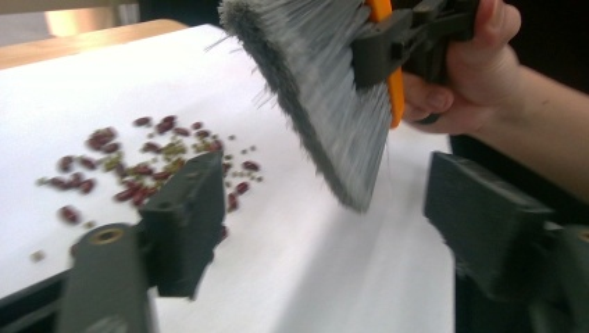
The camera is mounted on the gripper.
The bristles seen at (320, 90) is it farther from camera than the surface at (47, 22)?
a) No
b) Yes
a)
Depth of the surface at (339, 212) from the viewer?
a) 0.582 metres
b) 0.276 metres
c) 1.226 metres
b)
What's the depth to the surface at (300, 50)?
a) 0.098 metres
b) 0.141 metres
a)
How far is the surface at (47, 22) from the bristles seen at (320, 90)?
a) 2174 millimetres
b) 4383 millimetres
a)
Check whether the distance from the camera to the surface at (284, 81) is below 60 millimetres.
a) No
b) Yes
a)
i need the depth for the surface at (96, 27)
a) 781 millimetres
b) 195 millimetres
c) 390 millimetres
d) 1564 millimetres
d)
